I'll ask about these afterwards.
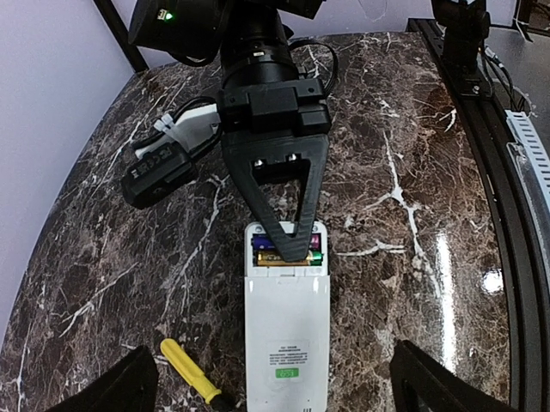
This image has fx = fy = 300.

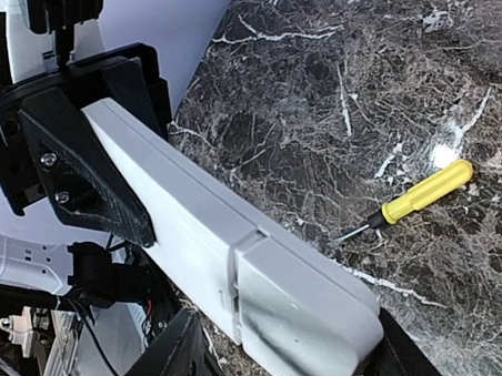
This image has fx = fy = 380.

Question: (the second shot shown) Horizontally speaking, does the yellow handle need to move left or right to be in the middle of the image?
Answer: left

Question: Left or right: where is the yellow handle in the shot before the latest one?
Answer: left

